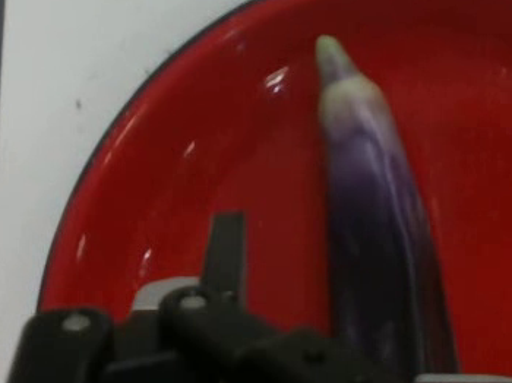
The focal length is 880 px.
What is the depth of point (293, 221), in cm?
30.4
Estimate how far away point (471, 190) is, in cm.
28.5
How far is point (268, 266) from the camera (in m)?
0.30
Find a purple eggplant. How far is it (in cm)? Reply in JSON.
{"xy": [376, 198], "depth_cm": 26.6}
